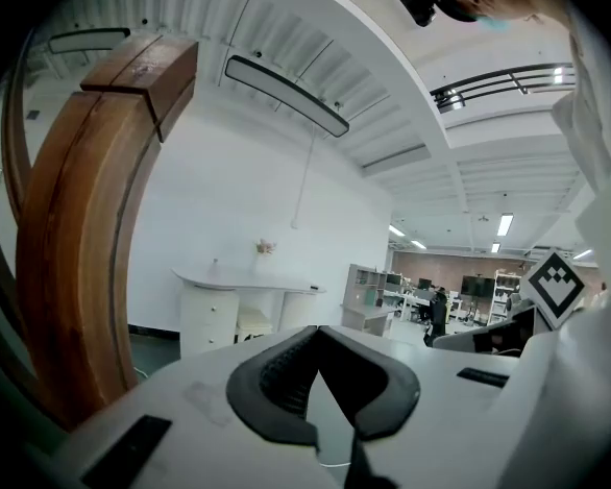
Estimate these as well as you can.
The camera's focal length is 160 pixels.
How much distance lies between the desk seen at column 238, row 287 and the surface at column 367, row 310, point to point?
Roughly 1.77 m
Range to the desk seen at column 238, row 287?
Roughly 0.86 m
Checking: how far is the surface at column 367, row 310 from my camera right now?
Roughly 1.95 m
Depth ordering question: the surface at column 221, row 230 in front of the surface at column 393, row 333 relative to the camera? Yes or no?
Yes
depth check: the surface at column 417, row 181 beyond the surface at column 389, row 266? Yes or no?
No
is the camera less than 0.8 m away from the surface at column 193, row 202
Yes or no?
No
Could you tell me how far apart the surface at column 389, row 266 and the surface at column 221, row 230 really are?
Roughly 4.66 m
